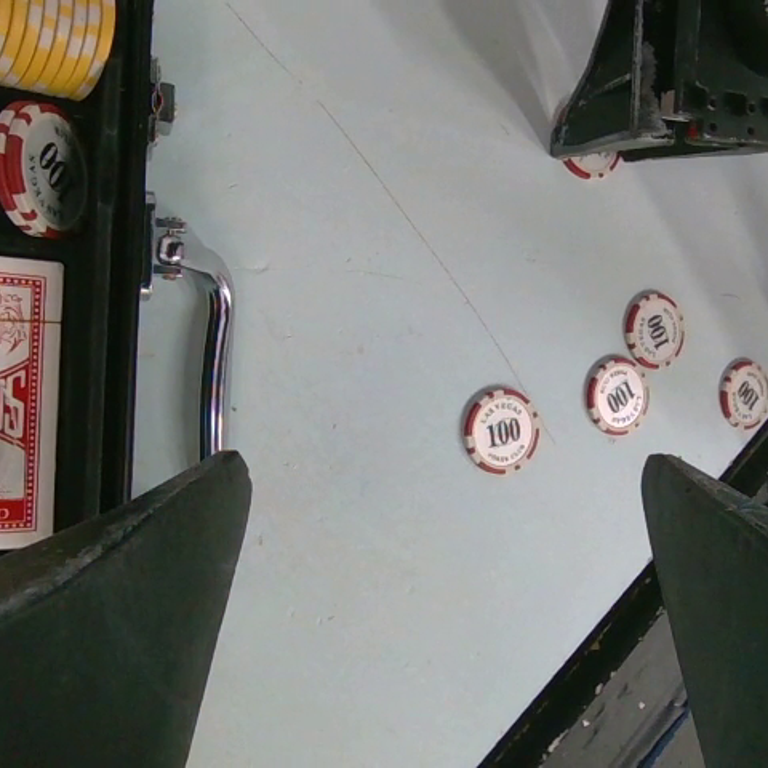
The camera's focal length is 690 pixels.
What's the distance from my viewpoint to the red-and-white chip @ (503, 416)? Answer in inches. Round it.
=> 13
How far to the left or right of where the gripper is pointing is the red-and-white chip @ (503, 416)? Answer in inches. Round it. Count right as positive.
=> +1
